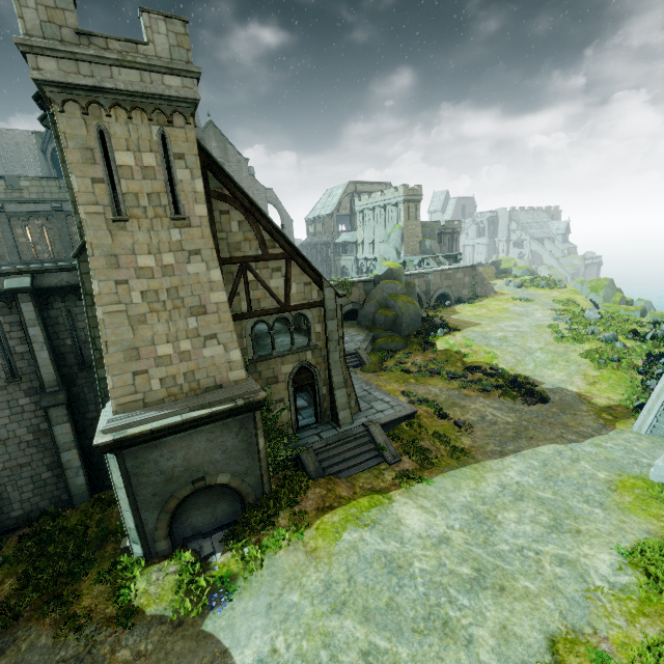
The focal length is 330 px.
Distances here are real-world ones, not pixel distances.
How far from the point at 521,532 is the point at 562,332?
23.5 meters

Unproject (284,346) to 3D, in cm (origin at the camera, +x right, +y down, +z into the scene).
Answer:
(-258, 76, 1812)

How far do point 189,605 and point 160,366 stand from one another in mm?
7219

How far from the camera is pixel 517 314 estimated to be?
3700cm

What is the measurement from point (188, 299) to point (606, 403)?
23.7m

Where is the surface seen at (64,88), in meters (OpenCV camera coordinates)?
(-7.05, -6.42, 8.77)

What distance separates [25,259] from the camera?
78.5ft

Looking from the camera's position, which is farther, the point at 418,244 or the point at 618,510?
the point at 418,244

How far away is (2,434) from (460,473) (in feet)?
61.9

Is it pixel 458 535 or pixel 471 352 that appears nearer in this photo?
pixel 458 535

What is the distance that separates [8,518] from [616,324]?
144ft

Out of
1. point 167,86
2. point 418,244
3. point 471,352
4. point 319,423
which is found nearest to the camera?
point 167,86

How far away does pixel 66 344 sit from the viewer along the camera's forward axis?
44.1 ft

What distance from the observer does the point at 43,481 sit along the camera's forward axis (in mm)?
13703

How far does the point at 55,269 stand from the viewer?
1255cm

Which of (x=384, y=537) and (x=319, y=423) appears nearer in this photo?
(x=384, y=537)

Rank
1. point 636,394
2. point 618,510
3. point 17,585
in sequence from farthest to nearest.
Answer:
point 636,394 > point 618,510 > point 17,585

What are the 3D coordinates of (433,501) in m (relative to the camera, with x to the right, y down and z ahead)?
(4.12, 6.90, 13.51)

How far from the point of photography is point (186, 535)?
489 inches

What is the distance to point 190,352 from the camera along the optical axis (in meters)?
11.4

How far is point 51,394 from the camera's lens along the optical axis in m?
13.0

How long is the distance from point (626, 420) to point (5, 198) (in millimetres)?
40880

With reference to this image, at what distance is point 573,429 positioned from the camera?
58.0 feet
